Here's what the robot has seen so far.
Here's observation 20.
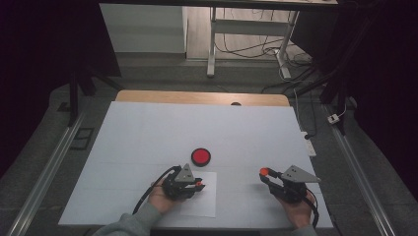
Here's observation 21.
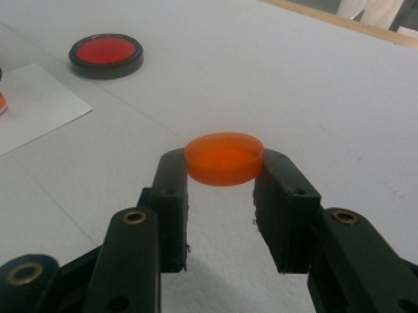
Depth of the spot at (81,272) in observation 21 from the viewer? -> 6.4 cm
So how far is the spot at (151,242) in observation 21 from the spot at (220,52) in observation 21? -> 27.5 cm
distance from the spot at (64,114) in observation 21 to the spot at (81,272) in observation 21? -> 18.5 cm
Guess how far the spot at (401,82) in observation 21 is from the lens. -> 28.3 cm
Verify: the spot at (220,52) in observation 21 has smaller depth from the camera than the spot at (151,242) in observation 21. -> no
